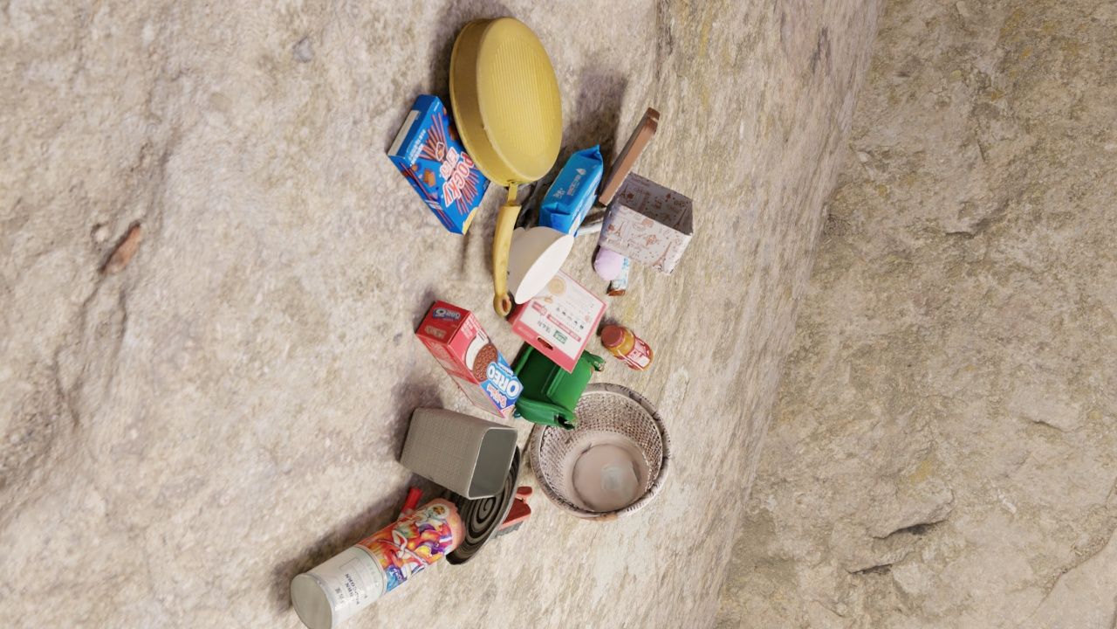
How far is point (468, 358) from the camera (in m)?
1.020
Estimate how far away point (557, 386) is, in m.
1.171
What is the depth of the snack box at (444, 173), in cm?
92.6
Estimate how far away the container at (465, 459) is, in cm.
100.9
